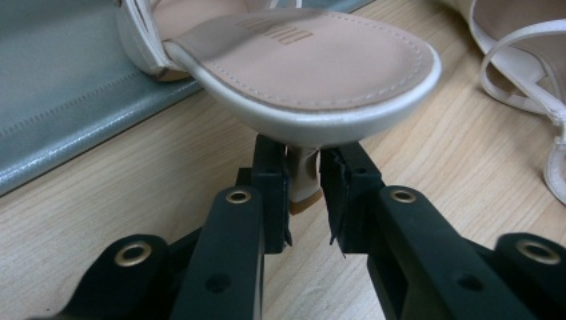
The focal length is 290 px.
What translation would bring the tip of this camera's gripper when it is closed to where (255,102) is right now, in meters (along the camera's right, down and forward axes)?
(-0.012, -0.011, -0.032)

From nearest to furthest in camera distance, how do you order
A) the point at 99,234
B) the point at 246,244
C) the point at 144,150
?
the point at 246,244 < the point at 99,234 < the point at 144,150

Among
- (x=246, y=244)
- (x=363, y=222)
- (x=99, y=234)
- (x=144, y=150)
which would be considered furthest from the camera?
(x=144, y=150)

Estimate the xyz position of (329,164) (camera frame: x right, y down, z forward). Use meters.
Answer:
(0.016, 0.001, 0.099)

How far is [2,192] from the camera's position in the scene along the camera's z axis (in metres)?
0.123

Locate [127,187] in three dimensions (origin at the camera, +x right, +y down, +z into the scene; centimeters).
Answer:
(-7.2, 1.3, 13.4)

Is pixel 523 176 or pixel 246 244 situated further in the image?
pixel 523 176

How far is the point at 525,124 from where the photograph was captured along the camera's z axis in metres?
0.194

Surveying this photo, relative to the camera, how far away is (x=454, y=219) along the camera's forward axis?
0.154 meters

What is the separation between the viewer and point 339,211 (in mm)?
88

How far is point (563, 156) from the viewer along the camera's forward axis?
164 millimetres

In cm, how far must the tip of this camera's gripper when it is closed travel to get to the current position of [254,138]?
5.3

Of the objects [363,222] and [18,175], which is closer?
[363,222]

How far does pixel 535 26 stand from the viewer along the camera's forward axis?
0.163 m

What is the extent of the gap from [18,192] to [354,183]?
143 millimetres

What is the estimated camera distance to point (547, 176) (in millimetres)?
171

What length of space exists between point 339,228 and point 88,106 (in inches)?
5.43

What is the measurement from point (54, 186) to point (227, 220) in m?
0.109

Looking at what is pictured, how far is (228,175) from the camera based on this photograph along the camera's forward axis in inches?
5.70

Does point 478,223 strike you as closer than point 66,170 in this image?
No

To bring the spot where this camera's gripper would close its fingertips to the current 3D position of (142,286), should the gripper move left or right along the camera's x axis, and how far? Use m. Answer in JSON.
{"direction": "left", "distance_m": 0.031}

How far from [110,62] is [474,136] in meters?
0.223

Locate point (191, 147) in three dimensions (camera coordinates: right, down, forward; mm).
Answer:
(-47, -7, 148)

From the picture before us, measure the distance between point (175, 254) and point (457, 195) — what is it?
15.4 cm

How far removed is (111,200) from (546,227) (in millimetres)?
227

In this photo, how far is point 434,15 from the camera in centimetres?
23.5

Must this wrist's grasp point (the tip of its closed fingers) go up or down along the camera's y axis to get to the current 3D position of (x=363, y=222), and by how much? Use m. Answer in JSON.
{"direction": "down", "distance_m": 0.023}
